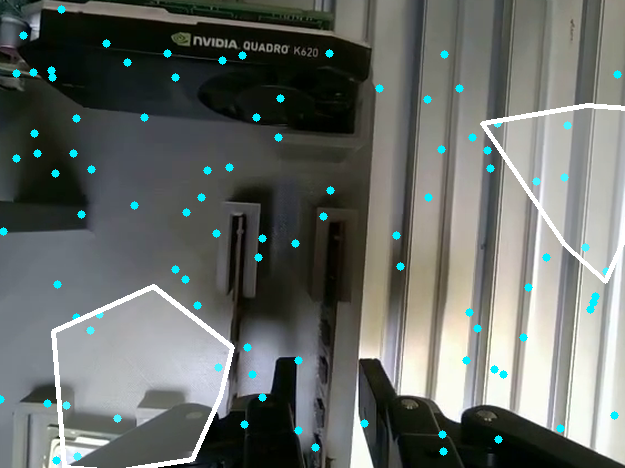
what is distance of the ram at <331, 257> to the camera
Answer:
7.3 inches
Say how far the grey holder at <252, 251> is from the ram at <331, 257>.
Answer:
1.3 inches
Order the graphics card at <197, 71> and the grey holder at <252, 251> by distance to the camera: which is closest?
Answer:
the graphics card
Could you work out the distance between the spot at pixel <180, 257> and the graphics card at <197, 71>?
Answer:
3.4 inches
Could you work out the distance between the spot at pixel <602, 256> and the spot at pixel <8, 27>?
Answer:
9.4 inches
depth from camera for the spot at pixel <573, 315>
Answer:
8.0 inches
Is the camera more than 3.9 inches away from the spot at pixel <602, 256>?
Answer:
yep
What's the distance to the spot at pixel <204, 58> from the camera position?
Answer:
4.2 inches
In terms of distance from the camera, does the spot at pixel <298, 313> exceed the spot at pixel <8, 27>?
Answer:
yep
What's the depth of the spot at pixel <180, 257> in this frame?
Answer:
7.0 inches
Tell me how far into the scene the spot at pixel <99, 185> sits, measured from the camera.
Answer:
6.9 inches
